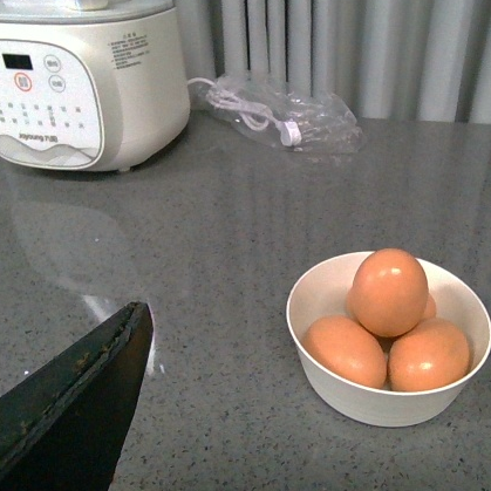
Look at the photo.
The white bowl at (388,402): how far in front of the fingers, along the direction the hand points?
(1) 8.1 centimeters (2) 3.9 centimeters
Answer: 1
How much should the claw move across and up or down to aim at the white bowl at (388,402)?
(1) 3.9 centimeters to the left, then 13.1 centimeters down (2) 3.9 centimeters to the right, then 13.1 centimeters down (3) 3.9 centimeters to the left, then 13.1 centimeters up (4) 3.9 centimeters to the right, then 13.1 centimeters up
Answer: 2
